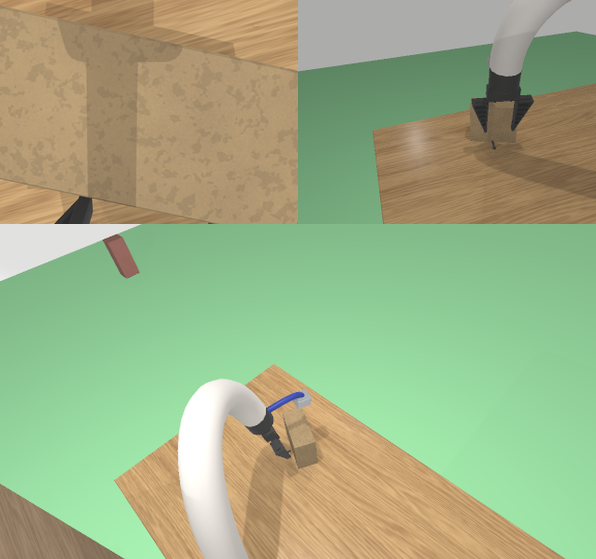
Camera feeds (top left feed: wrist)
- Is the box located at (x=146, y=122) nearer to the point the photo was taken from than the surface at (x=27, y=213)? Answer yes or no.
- Yes
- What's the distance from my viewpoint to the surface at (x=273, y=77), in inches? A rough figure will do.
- Approx. 3 in
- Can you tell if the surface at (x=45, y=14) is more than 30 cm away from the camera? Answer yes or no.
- No
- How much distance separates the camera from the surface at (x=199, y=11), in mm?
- Approx. 175 mm
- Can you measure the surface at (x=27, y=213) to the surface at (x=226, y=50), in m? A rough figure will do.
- Approx. 0.18 m
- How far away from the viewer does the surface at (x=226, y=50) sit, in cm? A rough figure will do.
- Approx. 18 cm
